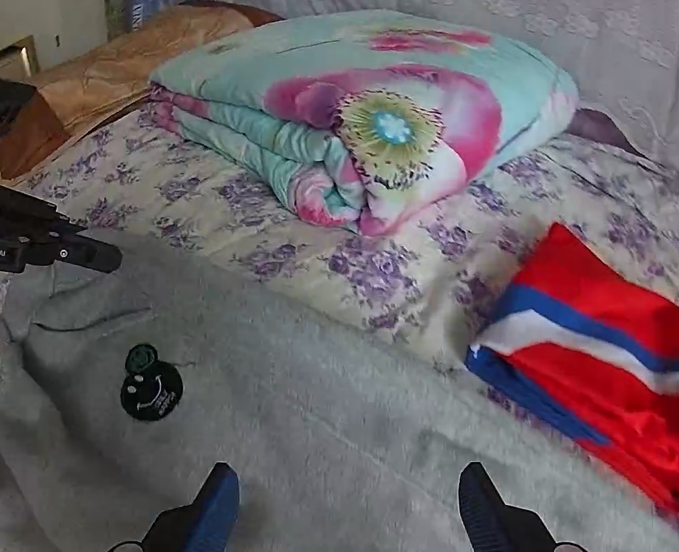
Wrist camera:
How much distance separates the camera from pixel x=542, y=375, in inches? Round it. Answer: 10in or so.
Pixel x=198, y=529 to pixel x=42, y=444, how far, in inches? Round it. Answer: approx 8in
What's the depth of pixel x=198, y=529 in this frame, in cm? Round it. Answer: Somewhere near 8cm.
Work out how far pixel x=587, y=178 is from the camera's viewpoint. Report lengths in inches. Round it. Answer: It's roughly 19in from the lens.
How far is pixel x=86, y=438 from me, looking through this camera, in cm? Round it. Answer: I'd estimate 21cm.
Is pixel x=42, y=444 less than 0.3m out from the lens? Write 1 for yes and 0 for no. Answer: 1
